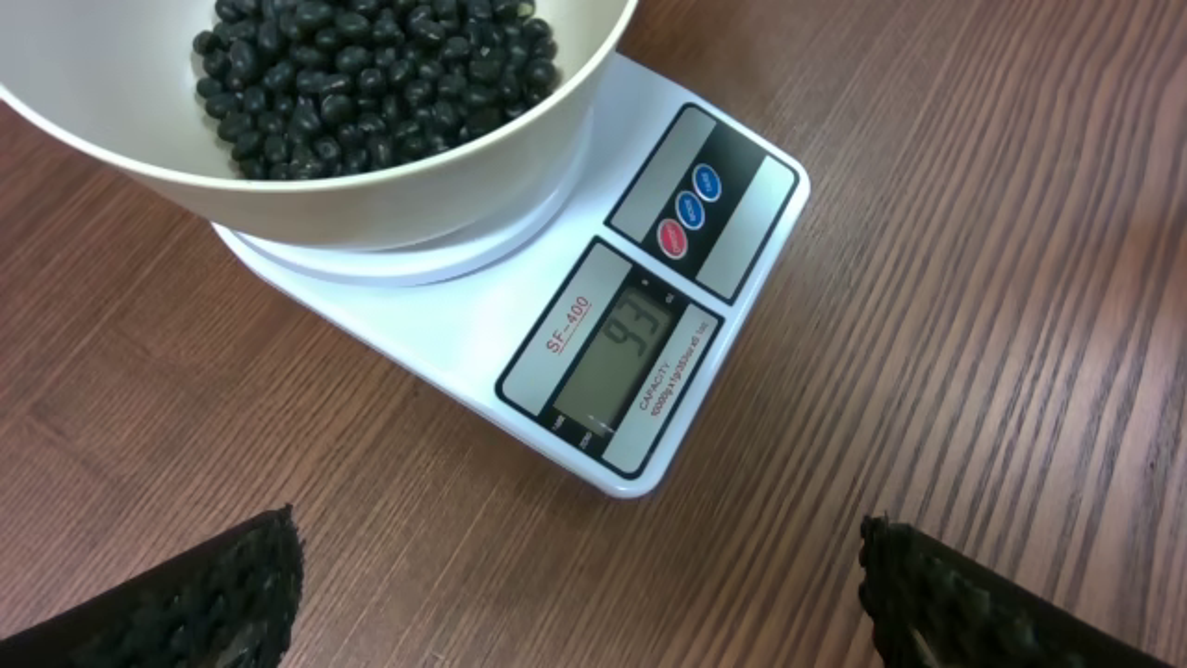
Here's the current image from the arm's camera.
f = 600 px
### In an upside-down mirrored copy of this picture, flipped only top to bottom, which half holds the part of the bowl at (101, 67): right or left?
Left.

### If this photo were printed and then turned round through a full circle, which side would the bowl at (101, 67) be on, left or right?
Left.

